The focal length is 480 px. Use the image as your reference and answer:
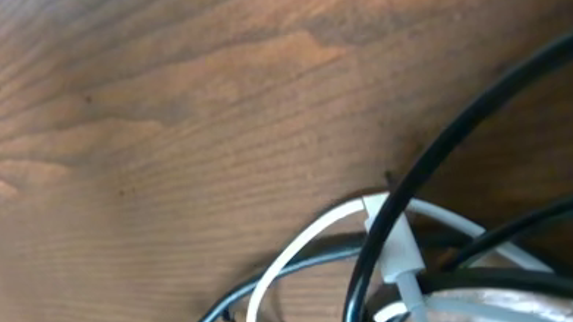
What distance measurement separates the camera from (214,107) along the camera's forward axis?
17.1cm

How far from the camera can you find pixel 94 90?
0.22 metres

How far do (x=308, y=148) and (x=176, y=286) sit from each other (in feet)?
0.31

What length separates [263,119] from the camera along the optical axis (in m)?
0.16

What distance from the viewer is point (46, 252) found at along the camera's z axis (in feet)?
0.92

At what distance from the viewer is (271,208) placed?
15.8 centimetres

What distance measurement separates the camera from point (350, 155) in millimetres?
136

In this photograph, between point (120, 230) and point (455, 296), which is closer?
point (455, 296)

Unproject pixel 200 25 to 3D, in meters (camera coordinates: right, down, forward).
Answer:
(-0.030, -0.047, 0.171)

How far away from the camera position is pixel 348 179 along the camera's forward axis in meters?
0.14

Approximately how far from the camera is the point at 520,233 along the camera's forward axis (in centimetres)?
10.3

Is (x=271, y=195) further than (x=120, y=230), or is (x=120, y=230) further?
(x=120, y=230)

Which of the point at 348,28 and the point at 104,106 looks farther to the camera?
the point at 104,106

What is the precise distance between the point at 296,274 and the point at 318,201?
0.089 ft

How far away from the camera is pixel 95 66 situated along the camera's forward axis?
220mm

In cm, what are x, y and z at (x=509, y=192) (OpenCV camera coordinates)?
(5.1, 0.7, 10.8)

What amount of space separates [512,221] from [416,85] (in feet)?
0.13

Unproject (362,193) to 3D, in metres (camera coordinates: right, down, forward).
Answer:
(0.022, 0.009, 0.134)

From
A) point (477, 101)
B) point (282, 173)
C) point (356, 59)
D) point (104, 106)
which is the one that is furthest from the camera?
point (104, 106)

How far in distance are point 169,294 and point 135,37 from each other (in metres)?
0.11

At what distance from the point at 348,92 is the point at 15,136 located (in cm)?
23.7

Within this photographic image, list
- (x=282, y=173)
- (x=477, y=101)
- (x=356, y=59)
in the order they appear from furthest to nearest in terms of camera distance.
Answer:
(x=282, y=173)
(x=356, y=59)
(x=477, y=101)

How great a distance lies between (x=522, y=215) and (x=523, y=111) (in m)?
0.02
